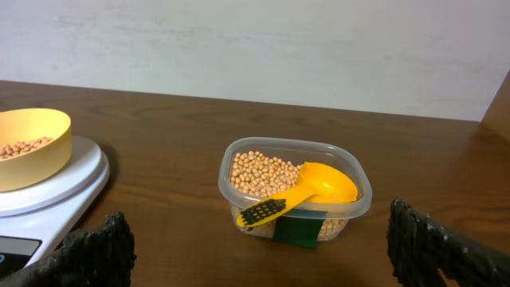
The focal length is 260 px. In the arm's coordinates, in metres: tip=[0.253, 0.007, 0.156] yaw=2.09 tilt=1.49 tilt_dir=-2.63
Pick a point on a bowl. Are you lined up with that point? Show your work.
Bowl: pixel (27, 123)
Where the gripper would land if lowered straight down: below the image
Error right in the image ~ -0.277 m
Error up in the image ~ 0.225 m
Image right, in the arm's axes = (cos(yaw), sin(yaw)) = (cos(2.09), sin(2.09)) = (-0.496, 0.868)
Image up, in the arm's axes = (-sin(yaw), cos(yaw)) = (-0.868, -0.496)
Move = error right * image right + error up * image up = -0.277 * (-0.496, 0.868) + 0.225 * (-0.868, -0.496) = (-0.058, -0.352) m
Goal = tip + move = (0.253, 0.007) + (-0.058, -0.352) = (0.195, -0.345) m
Distance to move = sqrt((-0.058)**2 + (-0.352)**2) = 0.357 m
Lined up (within 0.02 m)? 0.357 >= 0.02, so no
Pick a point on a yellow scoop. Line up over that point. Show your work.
Yellow scoop: pixel (324, 186)
Where the gripper would land if lowered straight down: below the image
Error right in the image ~ 0.092 m
Error up in the image ~ 0.169 m
Image right, in the arm's axes = (cos(yaw), sin(yaw)) = (cos(2.09), sin(2.09)) = (-0.496, 0.868)
Image up, in the arm's axes = (-sin(yaw), cos(yaw)) = (-0.868, -0.496)
Move = error right * image right + error up * image up = 0.092 * (-0.496, 0.868) + 0.169 * (-0.868, -0.496) = (-0.192, -0.004) m
Goal = tip + move = (0.253, 0.007) + (-0.192, -0.004) = (0.061, 0.003) m
Distance to move = sqrt((-0.192)**2 + (-0.004)**2) = 0.192 m
Lined up before the move (within 0.02 m)? 0.192 >= 0.02, so no
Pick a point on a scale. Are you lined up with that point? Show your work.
Scale: pixel (43, 208)
Where the gripper would land if lowered straight down: below the image
Error right in the image ~ -0.211 m
Error up in the image ~ 0.136 m
Image right, in the arm's axes = (cos(yaw), sin(yaw)) = (cos(2.09), sin(2.09)) = (-0.496, 0.868)
Image up, in the arm's axes = (-sin(yaw), cos(yaw)) = (-0.868, -0.496)
Move = error right * image right + error up * image up = -0.211 * (-0.496, 0.868) + 0.136 * (-0.868, -0.496) = (-0.013, -0.251) m
Goal = tip + move = (0.253, 0.007) + (-0.013, -0.251) = (0.240, -0.244) m
Distance to move = sqrt((-0.013)**2 + (-0.251)**2) = 0.251 m
Lined up (within 0.02 m)? 0.251 >= 0.02, so no
